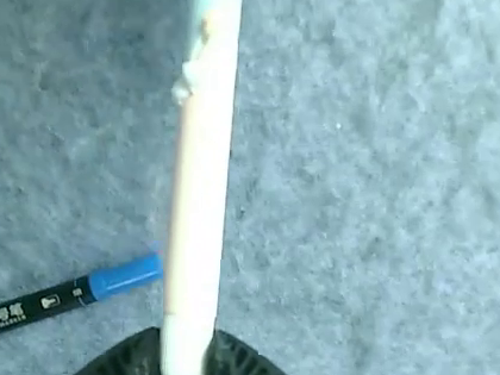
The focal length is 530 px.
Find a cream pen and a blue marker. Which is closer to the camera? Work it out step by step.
Cream pen: at (201, 181), depth ≈ 11.9 cm
Blue marker: at (0, 318), depth ≈ 17.8 cm
Compare the depths: 11.9 < 17.8
Closer to the camera: cream pen
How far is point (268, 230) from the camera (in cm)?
18.7
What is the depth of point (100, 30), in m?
0.167
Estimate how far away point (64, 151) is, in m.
0.175
